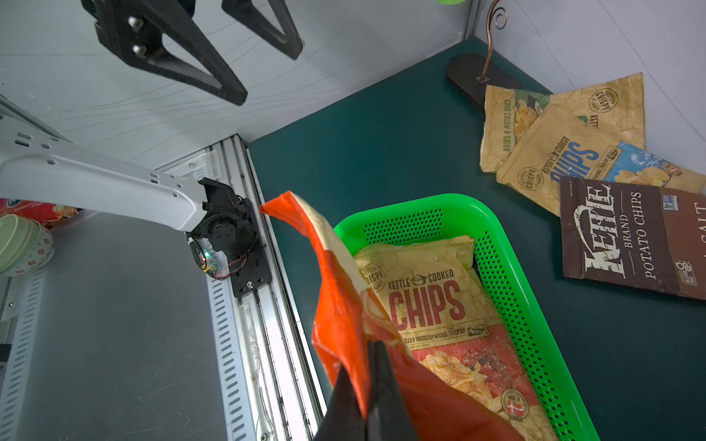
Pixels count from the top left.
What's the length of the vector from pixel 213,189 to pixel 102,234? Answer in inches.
17.1 in
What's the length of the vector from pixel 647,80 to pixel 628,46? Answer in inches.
2.6 in
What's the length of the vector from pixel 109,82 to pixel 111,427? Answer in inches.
22.7 in
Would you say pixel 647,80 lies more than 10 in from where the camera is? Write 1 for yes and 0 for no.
1
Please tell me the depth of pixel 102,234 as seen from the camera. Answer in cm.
58.4 cm
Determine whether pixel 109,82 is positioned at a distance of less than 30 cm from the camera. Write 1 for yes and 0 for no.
0
